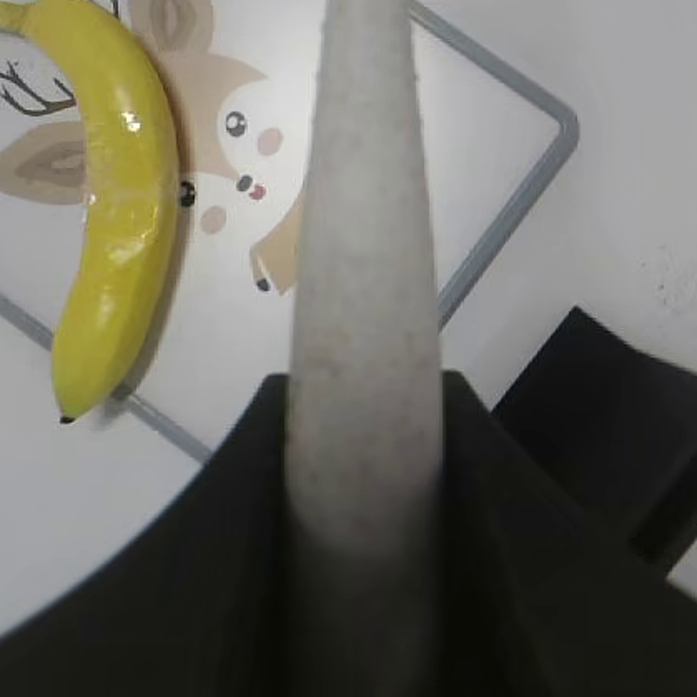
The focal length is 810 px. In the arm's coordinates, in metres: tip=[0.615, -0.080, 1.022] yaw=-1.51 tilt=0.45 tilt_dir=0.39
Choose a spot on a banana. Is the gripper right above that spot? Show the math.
Banana: pixel (132, 148)
Going straight down, the gripper lands at: (366, 438)
Error right in the picture: about -0.124 m
Error up in the picture: about 0.075 m
Picture right, in the arm's axes = (cos(yaw), sin(yaw)) = (cos(-1.51), sin(-1.51)) = (0.061, -0.998)
Picture up, in the arm's axes = (-sin(yaw), cos(yaw)) = (0.998, 0.061)
Move = error right * picture right + error up * picture up = -0.124 * (0.061, -0.998) + 0.075 * (0.998, 0.061) = (0.067, 0.128) m
Goal = tip + move = (0.615, -0.080) + (0.067, 0.128) = (0.682, 0.048) m
Distance to move = sqrt(0.067^2 + 0.128^2) = 0.144 m
Lined up (within 0.02 m)? 0.144 >= 0.02, so no
